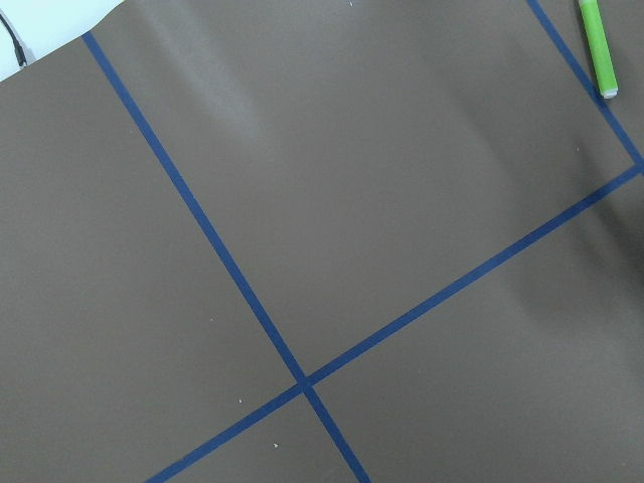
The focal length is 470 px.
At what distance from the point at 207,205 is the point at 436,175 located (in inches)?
8.87

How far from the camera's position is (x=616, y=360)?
460 mm

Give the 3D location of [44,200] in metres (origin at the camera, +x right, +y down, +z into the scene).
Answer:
(-0.265, -0.041, 0.445)

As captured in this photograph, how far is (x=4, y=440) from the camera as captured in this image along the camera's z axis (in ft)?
1.419

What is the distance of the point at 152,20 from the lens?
0.458m

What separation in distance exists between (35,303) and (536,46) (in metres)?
0.552

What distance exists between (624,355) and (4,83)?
0.663m

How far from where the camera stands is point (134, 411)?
17.28 inches

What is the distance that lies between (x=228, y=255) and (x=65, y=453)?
0.239 metres

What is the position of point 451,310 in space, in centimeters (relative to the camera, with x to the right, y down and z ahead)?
(12.6, 6.5, 45.6)

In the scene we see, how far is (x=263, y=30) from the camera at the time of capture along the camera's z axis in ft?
1.515

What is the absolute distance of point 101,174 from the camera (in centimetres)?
44.9

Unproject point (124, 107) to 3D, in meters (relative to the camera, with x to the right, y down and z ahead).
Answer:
(-0.192, -0.132, 0.453)

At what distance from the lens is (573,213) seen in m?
0.465

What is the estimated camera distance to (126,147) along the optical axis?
45.1 centimetres

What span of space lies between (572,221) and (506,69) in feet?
0.544

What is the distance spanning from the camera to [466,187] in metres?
0.462

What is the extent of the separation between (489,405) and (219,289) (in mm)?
284
